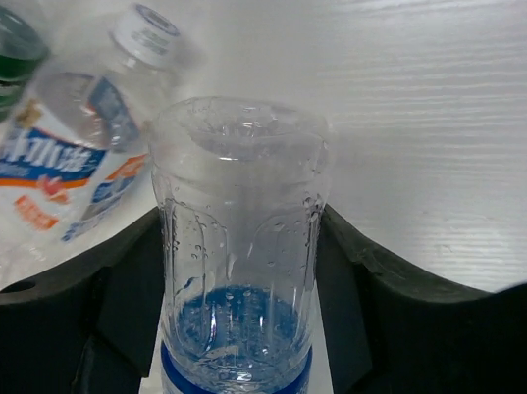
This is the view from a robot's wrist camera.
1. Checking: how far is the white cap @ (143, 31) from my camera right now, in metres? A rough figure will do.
0.18 metres.
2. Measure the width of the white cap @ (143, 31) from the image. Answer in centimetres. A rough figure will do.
3 centimetres.
